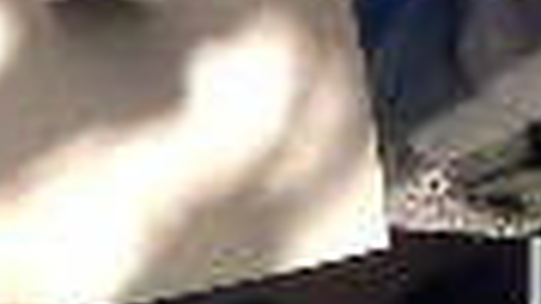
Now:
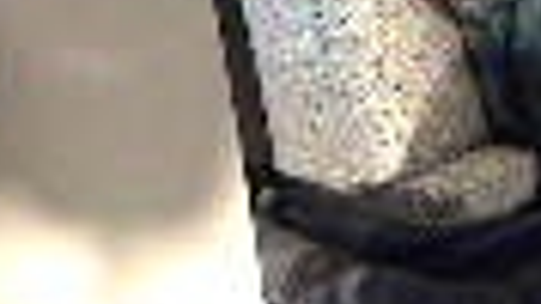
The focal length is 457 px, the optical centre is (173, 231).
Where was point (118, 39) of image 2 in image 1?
out of view
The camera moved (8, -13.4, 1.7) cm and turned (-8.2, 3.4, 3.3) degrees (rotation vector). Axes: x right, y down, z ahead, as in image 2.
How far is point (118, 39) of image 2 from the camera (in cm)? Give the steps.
Match in image 1: out of view, so can't triangulate
Estimated depth ~ 26.6 cm
